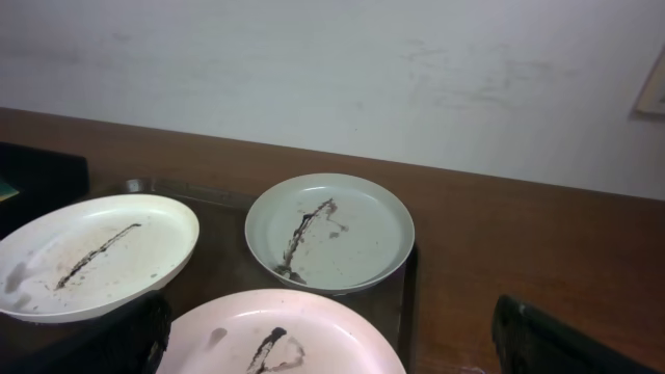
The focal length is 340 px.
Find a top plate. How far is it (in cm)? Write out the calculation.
Pixel: (328, 223)
Edges: (245, 233), (414, 233)
Size in the image = 414 - 245 = 169 px
Actual size ≈ 18.5 cm
Depth = focal length * actual size / size in the image = 340 * 18.5 / 169 = 37.2 cm
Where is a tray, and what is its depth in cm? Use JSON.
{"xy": [222, 271], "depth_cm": 34.2}
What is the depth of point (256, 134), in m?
0.649
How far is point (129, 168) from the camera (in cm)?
52.6
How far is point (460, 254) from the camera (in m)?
0.393
